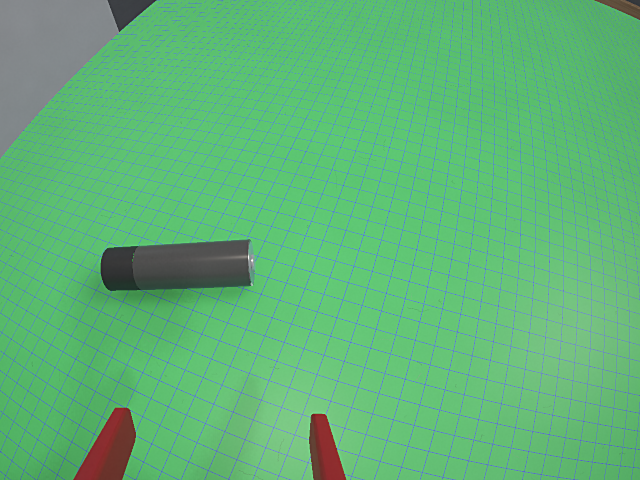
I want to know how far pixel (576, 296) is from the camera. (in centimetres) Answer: Somewhere near 18.1 cm.
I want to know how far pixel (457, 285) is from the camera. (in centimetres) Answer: Somewhere near 18.6 cm.
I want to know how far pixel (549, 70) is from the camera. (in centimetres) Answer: Somewhere near 28.3 cm.
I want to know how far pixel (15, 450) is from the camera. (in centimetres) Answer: Somewhere near 13.7 cm.
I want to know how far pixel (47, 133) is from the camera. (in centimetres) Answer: Somewhere near 24.9 cm.
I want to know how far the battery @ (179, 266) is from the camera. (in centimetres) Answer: Somewhere near 16.9 cm.
